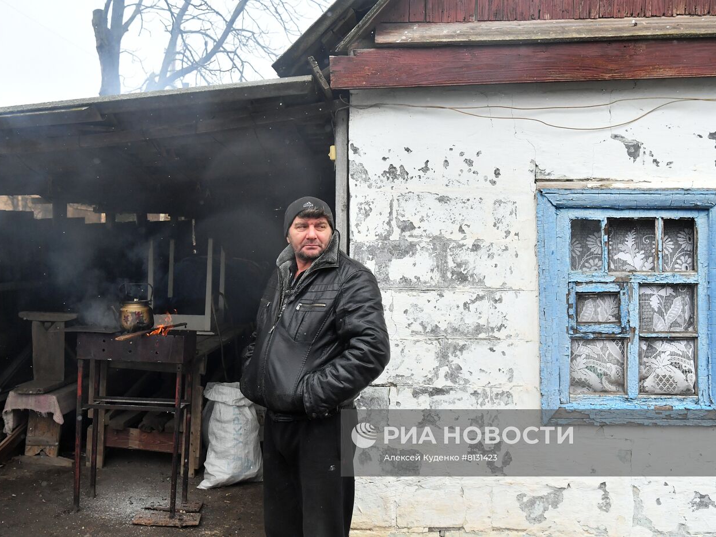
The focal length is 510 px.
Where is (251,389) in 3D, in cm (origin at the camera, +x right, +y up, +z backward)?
(-61, -69, -287)

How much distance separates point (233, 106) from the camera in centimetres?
378

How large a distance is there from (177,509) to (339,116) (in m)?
3.56

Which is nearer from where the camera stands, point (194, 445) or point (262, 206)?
point (194, 445)

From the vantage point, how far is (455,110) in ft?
11.8

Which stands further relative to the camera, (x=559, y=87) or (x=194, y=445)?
(x=194, y=445)

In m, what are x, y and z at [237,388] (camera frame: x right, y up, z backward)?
(-1.17, -1.17, -4.90)

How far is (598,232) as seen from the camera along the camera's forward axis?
3.63 metres

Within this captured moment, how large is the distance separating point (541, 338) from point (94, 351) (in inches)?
141

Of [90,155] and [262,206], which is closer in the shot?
[90,155]

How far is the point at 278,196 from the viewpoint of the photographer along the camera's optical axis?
22.6ft

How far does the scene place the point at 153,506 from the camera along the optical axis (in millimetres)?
4374

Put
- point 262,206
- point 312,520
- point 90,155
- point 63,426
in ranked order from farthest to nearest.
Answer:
1. point 262,206
2. point 63,426
3. point 90,155
4. point 312,520

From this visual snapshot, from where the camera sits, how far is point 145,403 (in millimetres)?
4387

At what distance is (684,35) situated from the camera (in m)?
3.50

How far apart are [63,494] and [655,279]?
5.33 metres

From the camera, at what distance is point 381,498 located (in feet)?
11.6

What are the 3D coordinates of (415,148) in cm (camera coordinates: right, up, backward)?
(41, 84, -358)

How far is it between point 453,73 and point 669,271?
80.7 inches

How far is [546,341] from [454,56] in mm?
2070

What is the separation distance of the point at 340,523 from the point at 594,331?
7.08 ft

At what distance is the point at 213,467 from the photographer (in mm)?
4772

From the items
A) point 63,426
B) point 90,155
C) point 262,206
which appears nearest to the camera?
point 90,155
